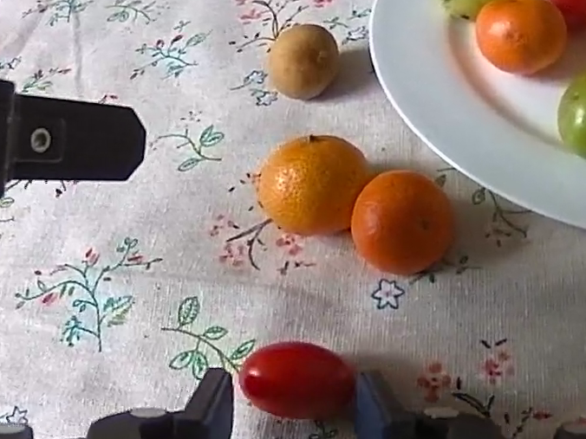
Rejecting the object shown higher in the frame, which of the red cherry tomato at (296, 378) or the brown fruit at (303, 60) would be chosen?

the red cherry tomato

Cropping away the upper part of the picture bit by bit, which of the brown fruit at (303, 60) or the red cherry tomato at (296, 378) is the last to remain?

the red cherry tomato

